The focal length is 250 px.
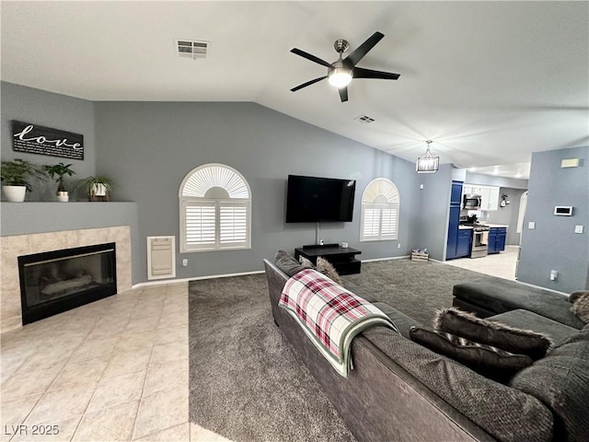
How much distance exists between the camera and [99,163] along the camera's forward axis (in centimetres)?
389

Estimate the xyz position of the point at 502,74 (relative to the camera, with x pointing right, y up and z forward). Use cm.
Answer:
(227, 160, 271)

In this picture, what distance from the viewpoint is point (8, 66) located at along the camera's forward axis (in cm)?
274

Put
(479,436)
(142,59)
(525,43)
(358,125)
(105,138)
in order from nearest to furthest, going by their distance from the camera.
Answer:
(479,436) < (525,43) < (142,59) < (105,138) < (358,125)

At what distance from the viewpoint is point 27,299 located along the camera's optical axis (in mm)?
2885

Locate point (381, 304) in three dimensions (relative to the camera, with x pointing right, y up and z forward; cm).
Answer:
(83, -80, 237)

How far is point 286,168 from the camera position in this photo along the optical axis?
518cm

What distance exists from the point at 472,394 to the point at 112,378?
101 inches

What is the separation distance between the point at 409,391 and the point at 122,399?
2.08 metres

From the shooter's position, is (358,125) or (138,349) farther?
(358,125)

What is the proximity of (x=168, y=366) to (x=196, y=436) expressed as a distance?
83 cm

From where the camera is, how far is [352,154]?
19.3 ft

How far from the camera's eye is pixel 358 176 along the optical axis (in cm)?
600

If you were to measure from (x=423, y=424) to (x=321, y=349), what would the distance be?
720 mm

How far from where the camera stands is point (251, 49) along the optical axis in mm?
2842

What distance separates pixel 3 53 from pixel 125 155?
1632 mm

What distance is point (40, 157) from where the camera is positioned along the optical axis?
334 cm

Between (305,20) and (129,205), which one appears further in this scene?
(129,205)

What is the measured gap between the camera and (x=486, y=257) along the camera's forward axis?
7.38m

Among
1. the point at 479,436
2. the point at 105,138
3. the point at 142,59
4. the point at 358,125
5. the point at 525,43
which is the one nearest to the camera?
the point at 479,436

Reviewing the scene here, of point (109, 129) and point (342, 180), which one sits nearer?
point (109, 129)

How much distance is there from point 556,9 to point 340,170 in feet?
13.1

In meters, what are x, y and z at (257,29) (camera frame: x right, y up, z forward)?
(-0.38, 1.95, 2.52)
